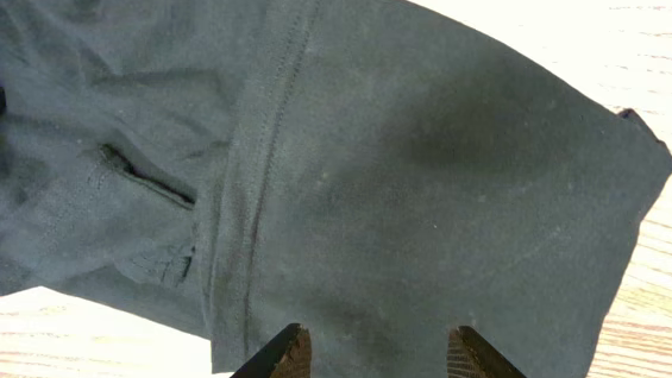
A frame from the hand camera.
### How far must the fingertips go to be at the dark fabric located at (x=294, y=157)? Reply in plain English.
I'd put it at 5.0 inches.

